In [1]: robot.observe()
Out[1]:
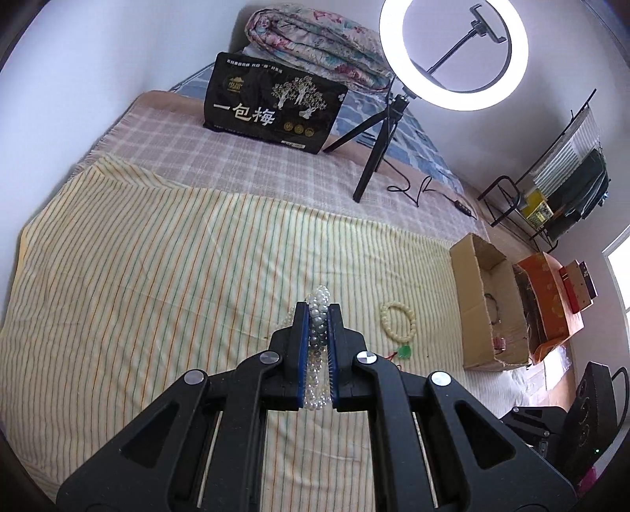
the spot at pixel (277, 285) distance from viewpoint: 26.5 centimetres
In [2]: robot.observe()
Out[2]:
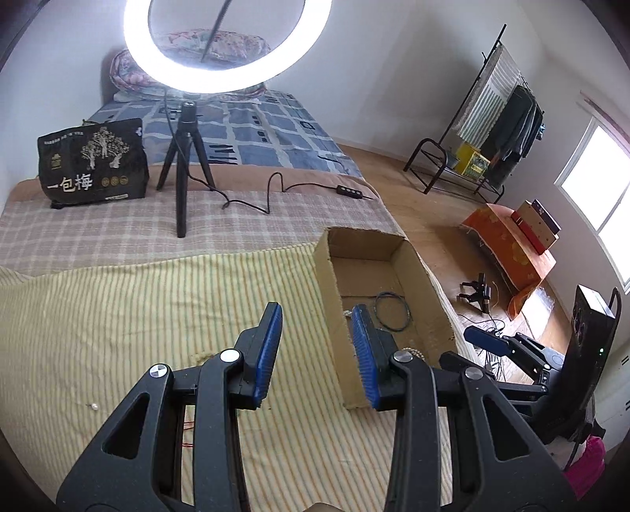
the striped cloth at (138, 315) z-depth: 23.0 centimetres
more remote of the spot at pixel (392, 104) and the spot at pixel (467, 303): the spot at pixel (392, 104)
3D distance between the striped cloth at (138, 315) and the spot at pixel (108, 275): 8.1 centimetres
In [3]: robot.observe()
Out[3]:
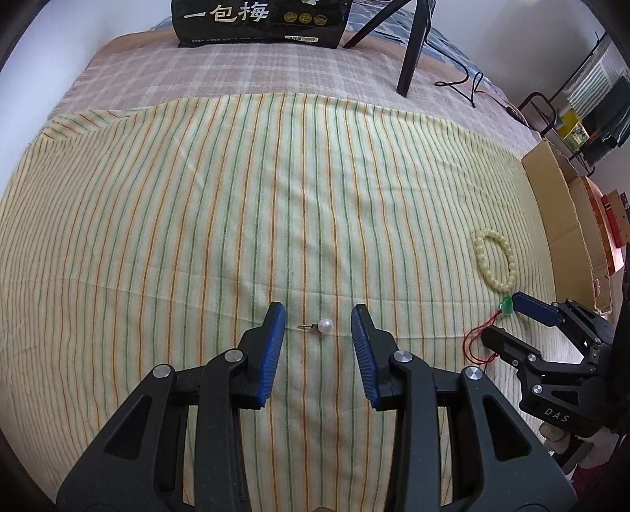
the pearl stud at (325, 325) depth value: 12.3 centimetres
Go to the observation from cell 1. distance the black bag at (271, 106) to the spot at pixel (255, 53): 72.0 centimetres
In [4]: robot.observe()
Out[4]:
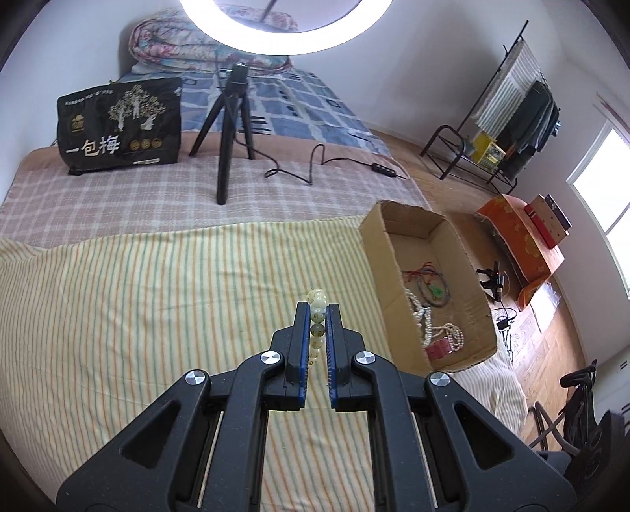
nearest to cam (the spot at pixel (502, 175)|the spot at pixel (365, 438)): the spot at pixel (365, 438)
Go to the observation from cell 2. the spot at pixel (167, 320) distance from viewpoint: 24.4 centimetres
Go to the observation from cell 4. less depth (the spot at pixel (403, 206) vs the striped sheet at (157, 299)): the striped sheet at (157, 299)
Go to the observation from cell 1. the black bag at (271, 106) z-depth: 36.2 centimetres
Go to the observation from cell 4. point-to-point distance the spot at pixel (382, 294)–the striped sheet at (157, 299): 27.3 centimetres
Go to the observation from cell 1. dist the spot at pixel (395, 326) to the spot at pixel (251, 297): 18.9 centimetres
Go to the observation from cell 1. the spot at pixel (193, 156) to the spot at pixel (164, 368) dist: 29.5 centimetres
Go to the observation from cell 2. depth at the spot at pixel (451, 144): 180.9 centimetres
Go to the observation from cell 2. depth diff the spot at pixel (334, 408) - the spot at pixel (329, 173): -38.4 centimetres
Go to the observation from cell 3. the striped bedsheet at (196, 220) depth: 13.0 centimetres
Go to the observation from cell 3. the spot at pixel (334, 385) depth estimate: 11.6 centimetres
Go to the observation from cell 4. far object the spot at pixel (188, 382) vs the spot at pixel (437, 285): the spot at pixel (437, 285)
